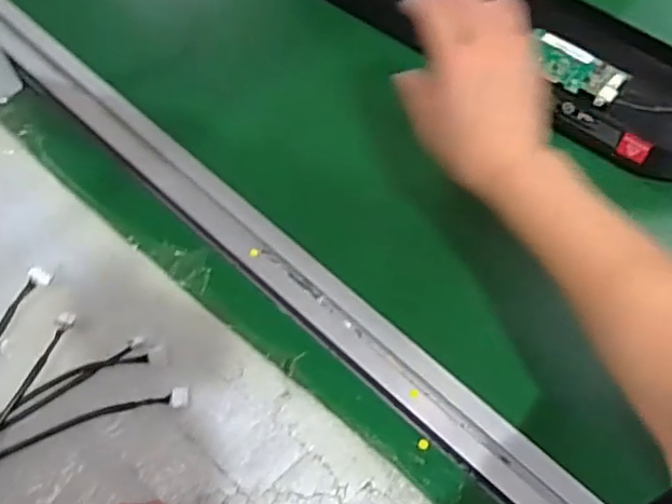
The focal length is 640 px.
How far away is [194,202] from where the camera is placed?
0.542 m

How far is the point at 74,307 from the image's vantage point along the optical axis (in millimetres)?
467

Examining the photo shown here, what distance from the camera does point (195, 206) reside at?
0.539 m

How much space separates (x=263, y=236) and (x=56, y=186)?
0.177m

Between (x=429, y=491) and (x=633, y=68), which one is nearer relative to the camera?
(x=429, y=491)

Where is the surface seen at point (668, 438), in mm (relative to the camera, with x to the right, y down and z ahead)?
(176, 99, 325)

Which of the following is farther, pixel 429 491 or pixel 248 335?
pixel 248 335

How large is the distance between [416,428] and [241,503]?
0.127m

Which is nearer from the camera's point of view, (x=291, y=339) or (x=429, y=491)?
(x=429, y=491)

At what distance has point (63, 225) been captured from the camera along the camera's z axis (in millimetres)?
514

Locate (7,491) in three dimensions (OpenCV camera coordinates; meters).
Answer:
(-0.210, 0.154, 0.401)

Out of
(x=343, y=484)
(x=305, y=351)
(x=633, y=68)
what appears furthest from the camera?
(x=633, y=68)

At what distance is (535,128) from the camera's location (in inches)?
16.79

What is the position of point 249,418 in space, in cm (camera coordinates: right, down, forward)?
(-5.8, 11.4, 42.7)

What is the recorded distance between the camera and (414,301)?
1.974 ft

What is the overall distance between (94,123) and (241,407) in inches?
12.17

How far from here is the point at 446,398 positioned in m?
0.444

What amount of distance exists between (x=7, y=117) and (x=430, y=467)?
47.2cm

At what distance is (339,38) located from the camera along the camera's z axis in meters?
0.646

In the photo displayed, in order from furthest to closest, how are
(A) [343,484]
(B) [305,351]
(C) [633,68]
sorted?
(C) [633,68] > (B) [305,351] > (A) [343,484]

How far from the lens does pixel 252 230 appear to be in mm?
528

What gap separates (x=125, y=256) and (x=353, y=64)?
282mm

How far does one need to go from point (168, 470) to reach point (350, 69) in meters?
0.399
